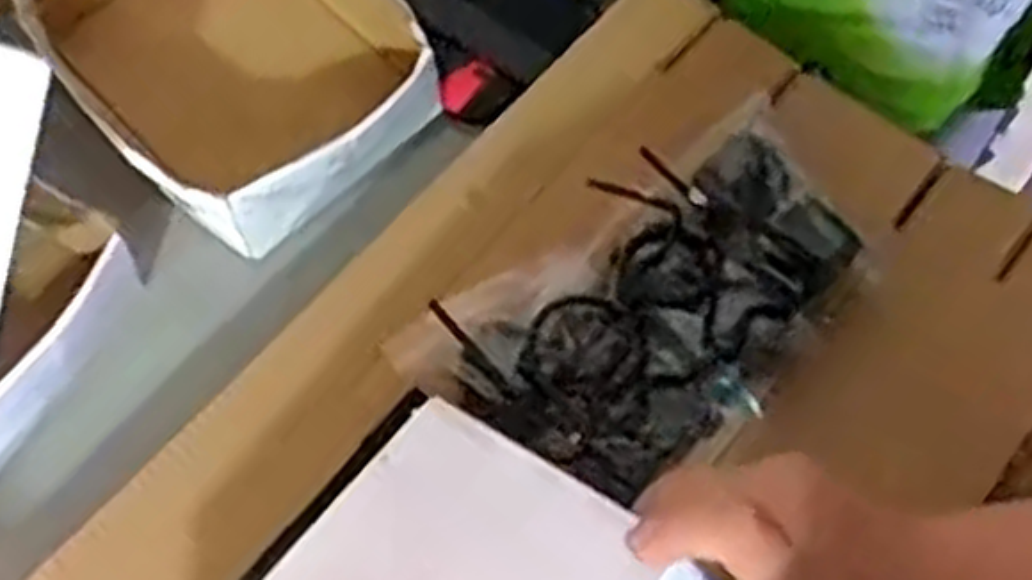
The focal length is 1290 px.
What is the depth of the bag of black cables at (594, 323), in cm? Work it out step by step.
Opposite edges: (409, 382), (761, 92)
Real span ≈ 22.8 cm
Apparent span = √((761 - 409)² + (382 - 92)²) = 456 px
Distance = focal length · real span / apparent span = 1290 · 22.8 / 456 = 64.5 cm
